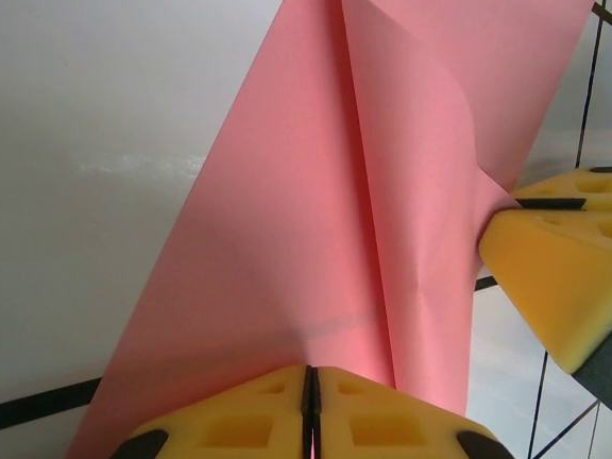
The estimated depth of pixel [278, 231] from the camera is 8.4 centimeters.
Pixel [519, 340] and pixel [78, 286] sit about 16.2 centimeters from each other.
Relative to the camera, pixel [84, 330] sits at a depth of 6.4 centimeters.
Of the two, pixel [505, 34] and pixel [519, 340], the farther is pixel [519, 340].
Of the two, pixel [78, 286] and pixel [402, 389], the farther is pixel [402, 389].
